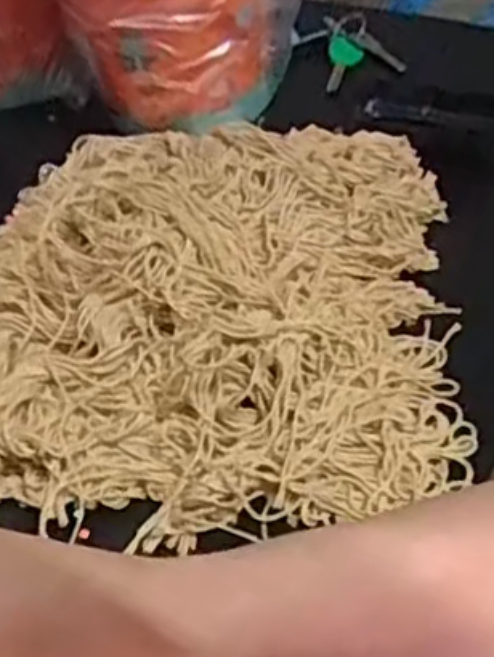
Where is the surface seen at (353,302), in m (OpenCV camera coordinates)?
(0.060, -0.014, 0.528)

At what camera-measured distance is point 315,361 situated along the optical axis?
0.487 meters

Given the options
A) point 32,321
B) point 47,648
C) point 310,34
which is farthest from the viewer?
point 310,34

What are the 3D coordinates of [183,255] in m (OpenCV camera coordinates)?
(-0.035, -0.040, 0.522)

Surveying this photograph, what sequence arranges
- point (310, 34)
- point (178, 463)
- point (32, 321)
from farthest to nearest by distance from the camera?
1. point (310, 34)
2. point (32, 321)
3. point (178, 463)

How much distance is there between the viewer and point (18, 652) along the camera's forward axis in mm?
238

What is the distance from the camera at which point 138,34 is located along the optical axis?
643 mm

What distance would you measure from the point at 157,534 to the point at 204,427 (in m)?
0.059

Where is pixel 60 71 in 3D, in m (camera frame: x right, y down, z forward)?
(-0.150, -0.205, 0.764)

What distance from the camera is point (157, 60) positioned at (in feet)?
2.151

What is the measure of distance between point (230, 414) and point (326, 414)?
5.2 centimetres

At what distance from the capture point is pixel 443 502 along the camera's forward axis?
327 millimetres

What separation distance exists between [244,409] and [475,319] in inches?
13.54

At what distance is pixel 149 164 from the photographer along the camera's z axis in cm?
63.1

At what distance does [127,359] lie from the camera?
1.647ft

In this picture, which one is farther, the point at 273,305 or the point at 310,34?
the point at 310,34

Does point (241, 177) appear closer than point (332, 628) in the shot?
No

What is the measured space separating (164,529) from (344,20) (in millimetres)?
502

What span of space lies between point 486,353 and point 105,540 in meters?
0.431

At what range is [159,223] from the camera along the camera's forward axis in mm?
525

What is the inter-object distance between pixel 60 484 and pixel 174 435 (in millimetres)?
62

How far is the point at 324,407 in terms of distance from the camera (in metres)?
0.467

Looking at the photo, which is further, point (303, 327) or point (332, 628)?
point (303, 327)
